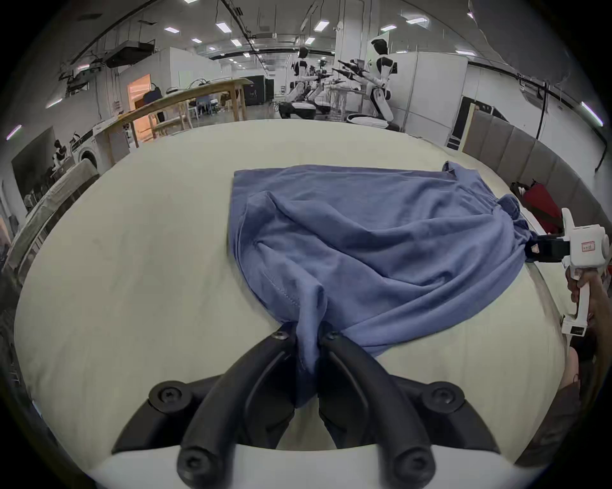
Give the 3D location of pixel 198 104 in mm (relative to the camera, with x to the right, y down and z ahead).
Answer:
(-3347, -4369, 3820)

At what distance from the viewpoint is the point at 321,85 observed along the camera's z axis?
3262mm

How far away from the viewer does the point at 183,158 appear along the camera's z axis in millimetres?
351

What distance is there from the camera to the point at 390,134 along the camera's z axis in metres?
0.674

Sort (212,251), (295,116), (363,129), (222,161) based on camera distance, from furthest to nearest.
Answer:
(295,116) → (363,129) → (222,161) → (212,251)

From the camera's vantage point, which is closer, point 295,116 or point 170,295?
point 170,295

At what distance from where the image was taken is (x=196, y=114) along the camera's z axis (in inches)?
153.75

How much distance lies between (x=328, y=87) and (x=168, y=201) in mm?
4716

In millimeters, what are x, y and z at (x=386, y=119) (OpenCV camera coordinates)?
(1075, -1682, 1887)

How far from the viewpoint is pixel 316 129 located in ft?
1.790

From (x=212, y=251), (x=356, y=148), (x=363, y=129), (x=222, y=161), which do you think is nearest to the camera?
(x=212, y=251)

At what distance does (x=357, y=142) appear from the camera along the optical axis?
0.456 m

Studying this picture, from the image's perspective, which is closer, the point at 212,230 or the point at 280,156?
the point at 212,230

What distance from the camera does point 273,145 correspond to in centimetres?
38.3

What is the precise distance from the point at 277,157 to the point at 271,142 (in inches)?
4.63

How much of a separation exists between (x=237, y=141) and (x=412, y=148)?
22.59 inches

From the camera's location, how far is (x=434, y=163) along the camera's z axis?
1.417 ft

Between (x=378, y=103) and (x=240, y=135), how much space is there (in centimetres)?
227.6

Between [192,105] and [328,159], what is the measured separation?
6568 mm

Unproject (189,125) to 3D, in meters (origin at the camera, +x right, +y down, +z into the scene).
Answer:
(-1.820, -1.876, 2.033)

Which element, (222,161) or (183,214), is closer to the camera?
(183,214)

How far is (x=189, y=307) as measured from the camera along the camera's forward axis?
117 millimetres

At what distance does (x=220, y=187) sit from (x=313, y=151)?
8.68 inches
